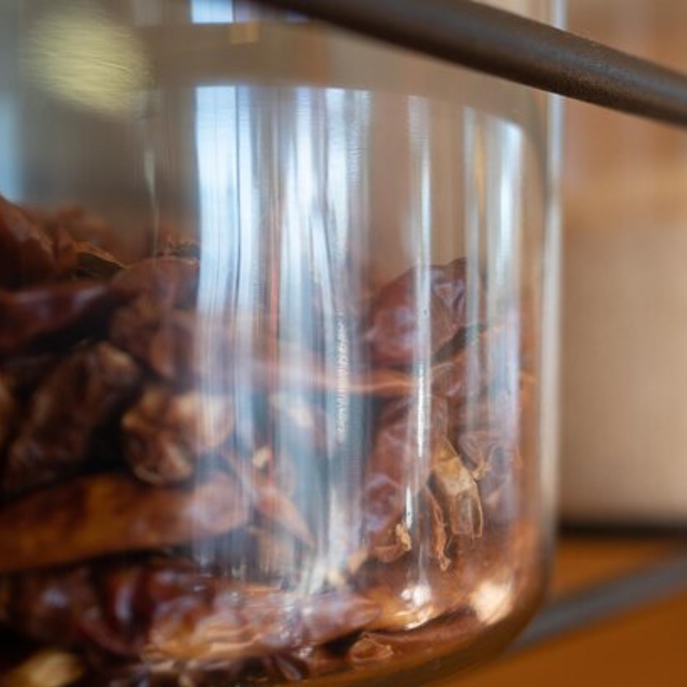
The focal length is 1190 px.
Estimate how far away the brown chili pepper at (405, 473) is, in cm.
16.1
